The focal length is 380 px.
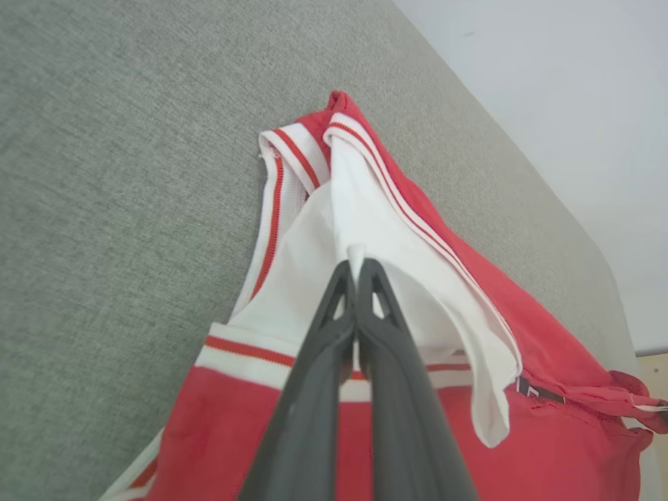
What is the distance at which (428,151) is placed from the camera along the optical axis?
267mm

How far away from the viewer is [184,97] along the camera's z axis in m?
0.155

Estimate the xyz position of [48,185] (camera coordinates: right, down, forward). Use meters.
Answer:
(-0.090, -0.021, 0.119)

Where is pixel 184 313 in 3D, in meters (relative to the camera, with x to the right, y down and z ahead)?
(-0.053, 0.023, 0.134)

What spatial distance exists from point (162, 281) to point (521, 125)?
64.6cm

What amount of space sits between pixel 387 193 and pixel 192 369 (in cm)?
12.5

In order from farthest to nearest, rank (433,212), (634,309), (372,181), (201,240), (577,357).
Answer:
(634,309) → (577,357) → (433,212) → (372,181) → (201,240)

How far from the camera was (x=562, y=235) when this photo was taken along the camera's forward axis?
43.6 cm

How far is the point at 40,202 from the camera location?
117 mm

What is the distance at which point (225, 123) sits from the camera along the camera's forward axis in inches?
6.42

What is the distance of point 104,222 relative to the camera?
12.6cm

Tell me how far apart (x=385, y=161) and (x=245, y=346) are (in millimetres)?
134

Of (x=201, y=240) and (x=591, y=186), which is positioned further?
(x=591, y=186)

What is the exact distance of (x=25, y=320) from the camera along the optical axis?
4.25 inches

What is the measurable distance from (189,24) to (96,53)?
4.6 centimetres

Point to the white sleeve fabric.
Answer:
[352, 237]

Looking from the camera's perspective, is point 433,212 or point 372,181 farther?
point 433,212

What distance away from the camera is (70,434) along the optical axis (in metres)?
0.107
